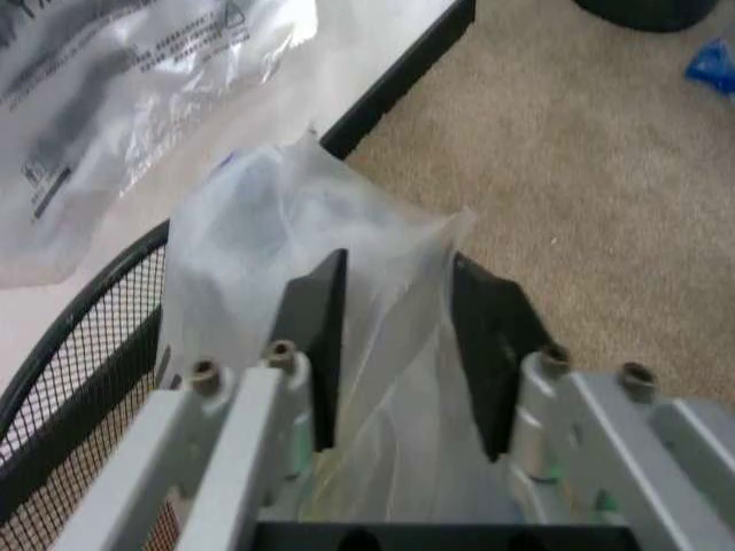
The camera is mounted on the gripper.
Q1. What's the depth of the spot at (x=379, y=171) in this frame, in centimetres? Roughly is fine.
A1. It's about 55 centimetres away.

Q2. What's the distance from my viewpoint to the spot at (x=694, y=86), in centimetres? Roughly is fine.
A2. 52 centimetres or so.

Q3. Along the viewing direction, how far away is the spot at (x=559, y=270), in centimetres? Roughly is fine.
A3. About 44 centimetres from the camera.

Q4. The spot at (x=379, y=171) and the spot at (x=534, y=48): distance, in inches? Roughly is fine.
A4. Around 12 inches.

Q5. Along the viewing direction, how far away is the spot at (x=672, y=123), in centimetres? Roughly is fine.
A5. That's 50 centimetres.

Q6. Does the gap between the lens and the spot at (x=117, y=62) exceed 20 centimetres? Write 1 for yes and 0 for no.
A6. 1

